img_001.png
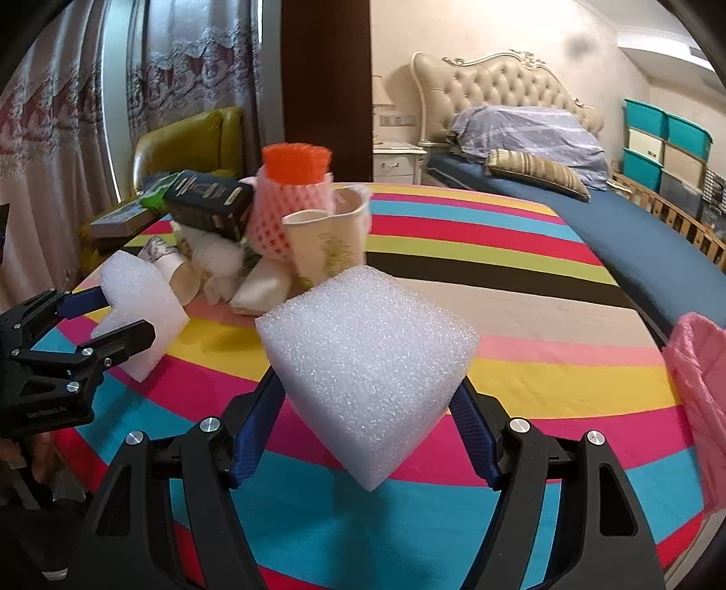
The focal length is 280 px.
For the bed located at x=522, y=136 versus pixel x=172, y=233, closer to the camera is pixel x=172, y=233.
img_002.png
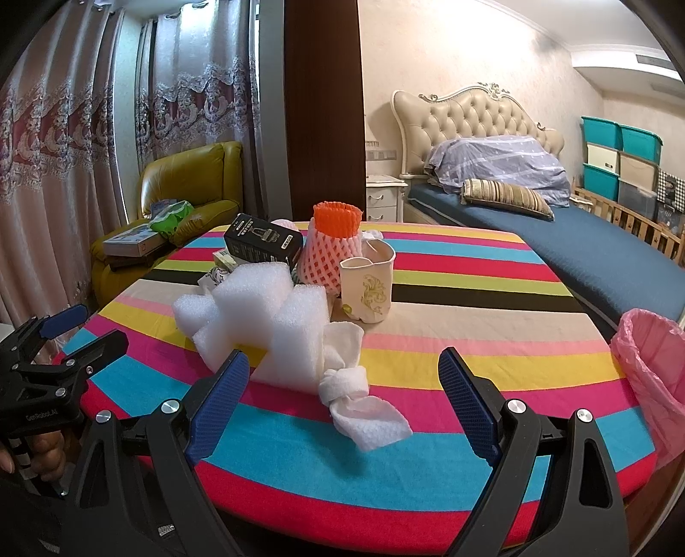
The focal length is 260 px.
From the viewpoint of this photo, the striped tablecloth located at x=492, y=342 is 0.25 meters away.
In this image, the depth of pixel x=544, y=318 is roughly 0.27 meters.
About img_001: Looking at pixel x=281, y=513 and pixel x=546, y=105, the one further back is pixel x=546, y=105.
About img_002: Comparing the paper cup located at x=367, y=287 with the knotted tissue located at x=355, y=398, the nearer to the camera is the knotted tissue.
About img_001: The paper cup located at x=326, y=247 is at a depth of 0.19 meters.
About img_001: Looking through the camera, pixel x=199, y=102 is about 1.30 meters away.
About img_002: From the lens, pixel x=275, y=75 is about 1.22 meters away.
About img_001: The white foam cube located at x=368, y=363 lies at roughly 0.08 meters from the camera.
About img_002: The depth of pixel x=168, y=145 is 1.55 meters.
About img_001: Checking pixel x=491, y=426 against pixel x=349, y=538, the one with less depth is pixel x=491, y=426.
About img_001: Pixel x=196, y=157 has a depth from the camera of 1.26 meters.
